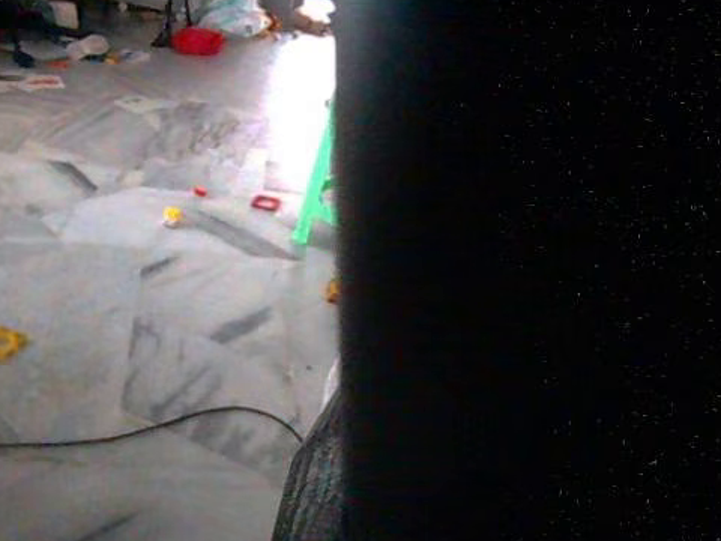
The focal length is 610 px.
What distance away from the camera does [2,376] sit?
1.090 meters

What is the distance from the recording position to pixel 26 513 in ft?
2.957

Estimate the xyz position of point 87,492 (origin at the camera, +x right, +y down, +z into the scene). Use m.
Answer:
(-0.405, 0.332, 0.936)

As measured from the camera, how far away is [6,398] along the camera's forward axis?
105.3 cm

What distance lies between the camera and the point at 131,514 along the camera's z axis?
0.915m

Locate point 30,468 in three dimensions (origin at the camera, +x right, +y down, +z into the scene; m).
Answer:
(-0.497, 0.300, 0.956)

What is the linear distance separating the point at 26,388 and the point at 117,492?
0.277 metres

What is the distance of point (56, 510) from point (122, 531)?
10.3 cm

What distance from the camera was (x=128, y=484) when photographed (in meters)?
0.953

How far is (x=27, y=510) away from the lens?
905 mm

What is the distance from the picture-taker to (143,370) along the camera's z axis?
3.764 ft

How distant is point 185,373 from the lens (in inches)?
45.60

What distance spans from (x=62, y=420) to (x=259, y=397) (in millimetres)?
319

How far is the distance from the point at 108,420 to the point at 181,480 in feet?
0.579

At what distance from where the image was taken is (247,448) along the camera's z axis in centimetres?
103.6

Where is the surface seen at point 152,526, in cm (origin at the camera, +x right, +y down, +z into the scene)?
(-30.1, 37.3, 90.4)
